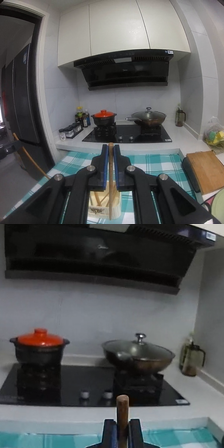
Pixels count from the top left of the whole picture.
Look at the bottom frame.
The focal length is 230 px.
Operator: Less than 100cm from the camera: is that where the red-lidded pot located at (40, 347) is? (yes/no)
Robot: Yes
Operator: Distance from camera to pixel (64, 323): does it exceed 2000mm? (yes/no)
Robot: No
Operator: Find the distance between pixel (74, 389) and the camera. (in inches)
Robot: About 35.1in
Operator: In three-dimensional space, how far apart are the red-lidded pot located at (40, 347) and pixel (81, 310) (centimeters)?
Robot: About 40.6cm
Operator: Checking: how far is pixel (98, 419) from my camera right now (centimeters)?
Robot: About 70.1cm
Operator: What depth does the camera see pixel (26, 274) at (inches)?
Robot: About 40.3in
